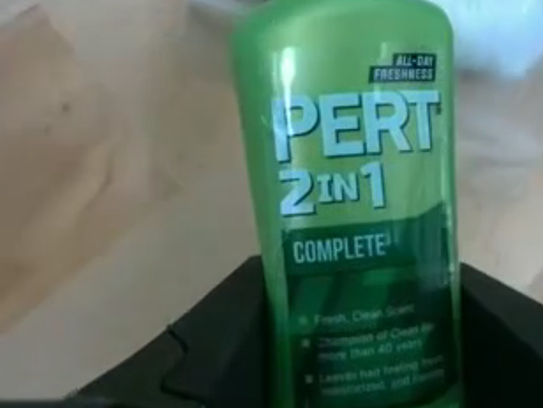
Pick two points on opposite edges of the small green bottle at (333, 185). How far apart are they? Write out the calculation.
True size ≈ 3.1 cm
Edges: (250, 190), (454, 179)
Apparent size = sqrt((454 - 250)^2 + (190 - 179)^2) = 204 px
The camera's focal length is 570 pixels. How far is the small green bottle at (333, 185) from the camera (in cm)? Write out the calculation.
Distance from the camera = focal length * true size / apparent size = 570 * 3.1 / 204 = 8.7 cm
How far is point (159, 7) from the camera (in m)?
0.113
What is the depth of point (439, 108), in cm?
8.6
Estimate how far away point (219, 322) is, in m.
0.078
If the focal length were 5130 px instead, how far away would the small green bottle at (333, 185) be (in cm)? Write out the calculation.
Distance from the camera = focal length * true size / apparent size = 5130 * 3.1 / 204 = 78.0 cm
